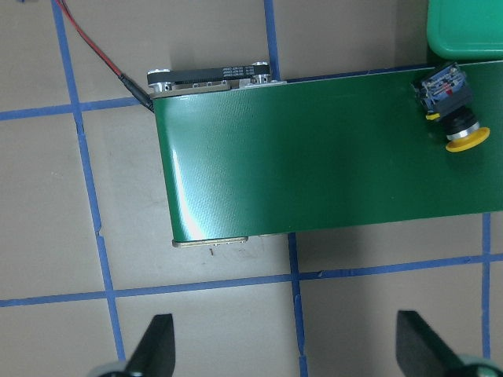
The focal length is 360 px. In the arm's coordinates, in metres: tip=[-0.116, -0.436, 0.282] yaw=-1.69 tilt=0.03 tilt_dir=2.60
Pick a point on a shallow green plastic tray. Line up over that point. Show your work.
Shallow green plastic tray: pixel (465, 27)
Going straight down, the gripper lands at: (269, 216)
Offset right in the picture ≈ 0.224 m
Offset up in the picture ≈ 0.197 m
Picture right, in the arm's axes = (cos(yaw), sin(yaw)) = (cos(-1.69), sin(-1.69)) = (-0.119, -0.993)
Picture up, in the arm's axes = (-sin(yaw), cos(yaw)) = (0.993, -0.119)
Move = offset right × picture right + offset up × picture up = 0.224 × (-0.119, -0.993) + 0.197 × (0.993, -0.119) = (0.169, -0.246) m
New position = tip + move = (-0.116, -0.436) + (0.169, -0.246) = (0.053, -0.682) m
Distance to move = √(0.169² + (-0.246)²) = 0.298 m
Lined up before the move (within 0.02 m)? 0.298 ≥ 0.02, so no
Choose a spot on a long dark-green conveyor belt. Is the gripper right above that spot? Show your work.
Long dark-green conveyor belt: pixel (335, 152)
Going straight down, the gripper lands at: (269, 216)
Offset right in the picture ≈ 0.067 m
Offset up in the picture ≈ 0.064 m
Picture right, in the arm's axes = (cos(yaw), sin(yaw)) = (cos(-1.69), sin(-1.69)) = (-0.119, -0.993)
Picture up, in the arm's axes = (-sin(yaw), cos(yaw)) = (0.993, -0.119)
Move = offset right × picture right + offset up × picture up = 0.067 × (-0.119, -0.993) + 0.064 × (0.993, -0.119) = (0.056, -0.074) m
New position = tip + move = (-0.116, -0.436) + (0.056, -0.074) = (-0.060, -0.510) m
Distance to move = √(0.056² + (-0.074)²) = 0.093 m
Lined up (within 0.02 m)? 0.093 ≥ 0.02, so no
